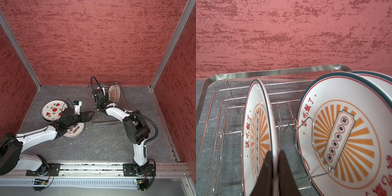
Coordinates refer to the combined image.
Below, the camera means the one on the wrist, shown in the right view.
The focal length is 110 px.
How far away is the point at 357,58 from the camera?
0.38m

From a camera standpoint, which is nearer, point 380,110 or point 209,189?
point 380,110

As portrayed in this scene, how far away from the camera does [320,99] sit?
0.21 metres

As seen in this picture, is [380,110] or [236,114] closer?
[380,110]

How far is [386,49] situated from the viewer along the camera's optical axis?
0.38 m

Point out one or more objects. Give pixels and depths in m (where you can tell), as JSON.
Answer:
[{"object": "wire prong", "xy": [312, 132]}, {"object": "dish rack", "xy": [271, 71]}, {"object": "upright sunburst plate", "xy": [254, 122], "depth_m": 0.157}]

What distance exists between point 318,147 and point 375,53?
331mm

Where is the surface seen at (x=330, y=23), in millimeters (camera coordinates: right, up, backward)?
(83, 168, -280)

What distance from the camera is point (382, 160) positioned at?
0.14 meters

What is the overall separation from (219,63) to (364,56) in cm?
45.2

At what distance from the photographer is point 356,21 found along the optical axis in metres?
0.29

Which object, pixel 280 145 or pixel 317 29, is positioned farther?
pixel 317 29

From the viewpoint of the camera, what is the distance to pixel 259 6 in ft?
0.73

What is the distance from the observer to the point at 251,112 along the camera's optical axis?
0.17 m

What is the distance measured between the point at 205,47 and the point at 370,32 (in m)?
0.44

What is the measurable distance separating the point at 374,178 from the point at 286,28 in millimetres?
294

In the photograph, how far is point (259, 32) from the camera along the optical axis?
26.2 centimetres

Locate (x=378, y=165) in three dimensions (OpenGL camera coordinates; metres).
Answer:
(0.088, -0.068, -0.139)
